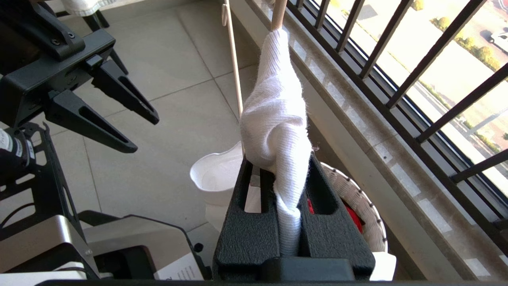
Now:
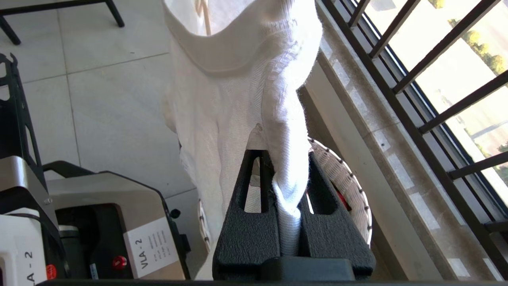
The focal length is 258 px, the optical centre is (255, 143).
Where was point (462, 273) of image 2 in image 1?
[481, 272]
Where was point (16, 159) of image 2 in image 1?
[59, 217]
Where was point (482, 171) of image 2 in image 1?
[483, 172]
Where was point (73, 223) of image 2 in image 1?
[105, 269]
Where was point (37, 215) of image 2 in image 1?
[82, 267]
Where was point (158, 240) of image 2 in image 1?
[187, 275]
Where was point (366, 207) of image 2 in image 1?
[379, 220]
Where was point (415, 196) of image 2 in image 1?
[423, 202]
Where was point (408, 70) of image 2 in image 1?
[399, 84]
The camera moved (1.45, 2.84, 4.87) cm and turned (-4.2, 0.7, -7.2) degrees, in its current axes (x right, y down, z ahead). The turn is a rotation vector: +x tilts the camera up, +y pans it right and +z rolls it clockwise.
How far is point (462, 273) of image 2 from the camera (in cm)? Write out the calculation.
Same point in image 1: (481, 272)
Lens distortion: small
Without the rotation = (481, 272) rotated by (4.2, -0.7, 7.2) degrees = (452, 274)
Shift in x = 452 - 462 = -10 px
Pixels from centre = 452 - 255 = 197 px
Depth = (focal length · move right - pixels from centre · move ahead) / shift = (258 · 1.45 - 197 · 4.87) / (-10) = (374.1 - 959.39) / (-10) = -585.29 / (-10) = 58.5 cm
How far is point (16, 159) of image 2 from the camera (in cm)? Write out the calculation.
Same point in image 1: (59, 217)
Lens distortion: small
Without the rotation = (59, 217) rotated by (4.2, -0.7, 7.2) degrees = (50, 173)
Shift in x = 50 - 16 = 34 px
Pixels from centre = 50 - 255 = -205 px
Depth = (focal length · move right - pixels from centre · move ahead) / shift = (258 · 1.45 - (-205) · 4.87) / 34 = (374.1 - (-998.35)) / 34 = 1372.45 / 34 = 40.4 cm
